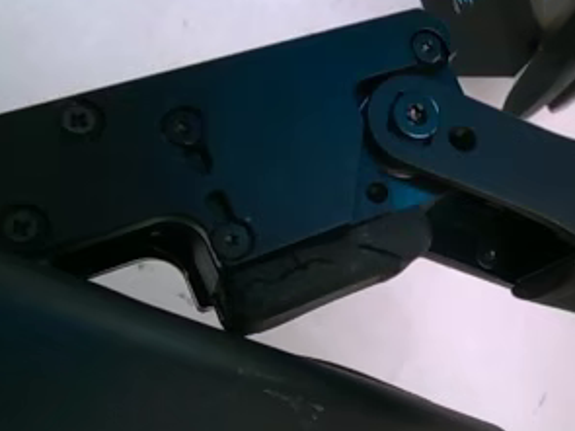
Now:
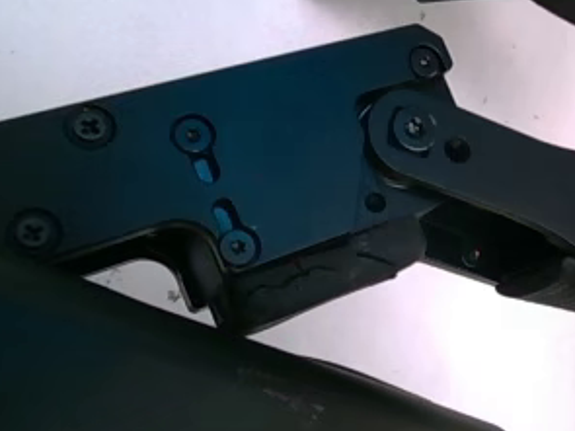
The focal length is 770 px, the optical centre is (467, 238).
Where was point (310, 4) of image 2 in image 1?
out of view
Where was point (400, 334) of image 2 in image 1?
hidden
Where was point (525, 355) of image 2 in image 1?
[476, 299]
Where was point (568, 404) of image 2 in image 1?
[520, 352]
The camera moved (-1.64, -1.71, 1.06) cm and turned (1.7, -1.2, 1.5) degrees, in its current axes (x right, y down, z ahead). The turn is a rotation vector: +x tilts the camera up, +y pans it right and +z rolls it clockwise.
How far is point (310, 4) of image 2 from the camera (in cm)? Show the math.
Same point in image 1: out of view, so can't triangulate
Estimated depth ≈ 24.4 cm
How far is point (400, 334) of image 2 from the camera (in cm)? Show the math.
Same point in image 1: hidden, so can't triangulate
Estimated depth ≈ 31.1 cm
